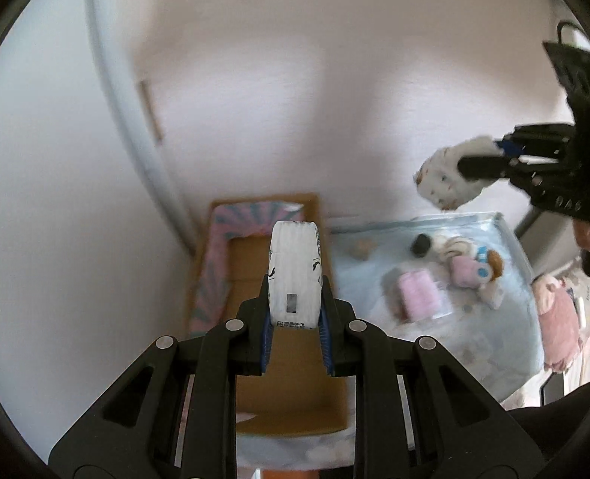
(1) distance from camera to the spot at <180, 171>?
Solution: 30.6 centimeters.
(2) How far from the spot at <460, 243> is the spot at <395, 242>?
Solution: 15.0 centimeters.
(3) Camera-wise, the spot at <339, 64> or the spot at <395, 242>, which is closer?
Solution: The spot at <339, 64>.
(4) How far does the spot at <449, 81> lie from the point of view of this shot?
Solution: 20.2 centimeters.
(5) Distance, the spot at <449, 81> to the spot at <339, 64>?
Solution: 16.0 centimeters.
(6) What's the depth to the spot at <460, 243>?
Solution: 39.0 centimeters.
